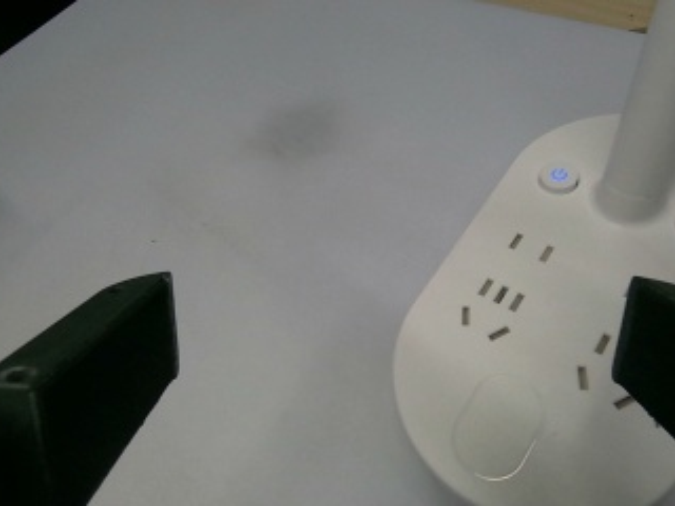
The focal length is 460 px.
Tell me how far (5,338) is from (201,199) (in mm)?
142

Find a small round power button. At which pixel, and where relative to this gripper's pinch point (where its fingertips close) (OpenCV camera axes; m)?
(560, 178), offset (0.080, -0.039, 0.074)

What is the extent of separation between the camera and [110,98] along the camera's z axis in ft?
1.256

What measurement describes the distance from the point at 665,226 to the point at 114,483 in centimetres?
25.2

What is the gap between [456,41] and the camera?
29.6 cm

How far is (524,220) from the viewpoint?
18.2 cm

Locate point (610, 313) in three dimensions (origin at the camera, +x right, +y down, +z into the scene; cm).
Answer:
(9.3, 2.1, 15.3)

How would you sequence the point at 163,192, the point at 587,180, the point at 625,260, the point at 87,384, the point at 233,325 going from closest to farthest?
the point at 87,384, the point at 625,260, the point at 587,180, the point at 233,325, the point at 163,192

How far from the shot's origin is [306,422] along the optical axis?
196mm

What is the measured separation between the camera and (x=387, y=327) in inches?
8.17

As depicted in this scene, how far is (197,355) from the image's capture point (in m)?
0.229

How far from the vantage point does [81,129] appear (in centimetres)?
37.1

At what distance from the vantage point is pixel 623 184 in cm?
15.8

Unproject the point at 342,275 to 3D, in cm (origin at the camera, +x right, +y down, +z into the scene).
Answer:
(0.3, 1.1, 22.9)

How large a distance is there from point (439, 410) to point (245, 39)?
0.332 metres

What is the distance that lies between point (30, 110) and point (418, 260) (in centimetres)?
39.0

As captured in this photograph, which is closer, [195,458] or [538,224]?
[538,224]

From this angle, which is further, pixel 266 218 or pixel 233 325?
pixel 266 218
